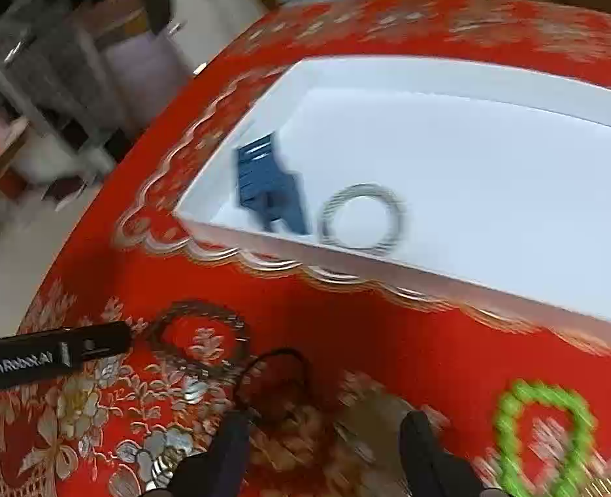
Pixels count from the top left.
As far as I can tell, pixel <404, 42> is 410 millimetres from the camera.
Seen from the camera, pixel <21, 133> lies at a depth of 1931 millimetres.
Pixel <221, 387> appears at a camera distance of 218 millimetres.
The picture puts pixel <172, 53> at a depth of 877 millimetres.
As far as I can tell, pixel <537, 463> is 143 millimetres from the camera.
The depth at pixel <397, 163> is 280 millimetres.
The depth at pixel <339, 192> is 277 millimetres.
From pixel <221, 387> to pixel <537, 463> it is 174 millimetres.
